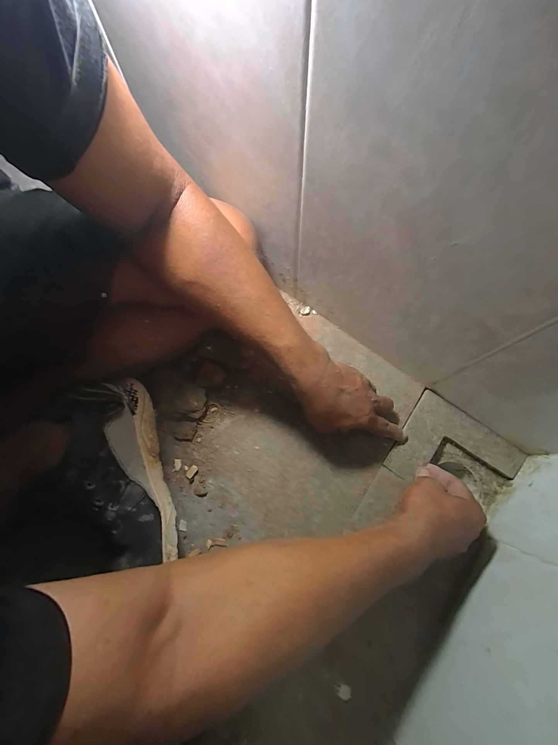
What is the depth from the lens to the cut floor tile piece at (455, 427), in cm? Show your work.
Opposite edges: (412, 411), (513, 477)
Real size parallel to the image plane ≈ 17.3 cm
Size in the image = √((513 − 412)² + (477 − 411)²) = 121 px
Focal length ≈ 290 px
Depth = focal length × real size ÷ size in the image = 290 × 17.3 ÷ 121 = 41.5 cm
